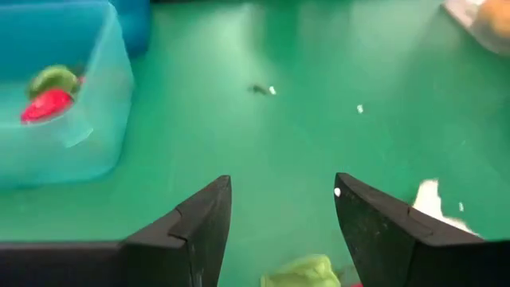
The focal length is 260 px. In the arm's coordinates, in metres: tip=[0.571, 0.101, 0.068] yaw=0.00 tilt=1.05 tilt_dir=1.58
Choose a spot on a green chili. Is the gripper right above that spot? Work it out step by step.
Green chili: pixel (299, 270)
Where the gripper would land: (274, 240)
Gap right in the image ≈ 0.012 m
Gap up in the image ≈ -0.019 m
Image right, in the arm's axes = (cos(yaw), sin(yaw)) = (cos(0.00), sin(0.00)) = (1.000, 0.000)
Image up, in the arm's axes = (-sin(yaw), cos(yaw)) = (0.000, 1.000)
Move = gap right × image right + gap up × image up = 0.012 × (1.000, 0.000) + (-0.019) × (0.000, 1.000) = (0.012, -0.019) m
New position = tip + move = (0.571, 0.101) + (0.012, -0.019) = (0.583, 0.082) m
Distance to move = √(0.012² + (-0.019)²) = 0.022 m
Lined up (within 0.02 m)? 0.022 ≥ 0.02, so no
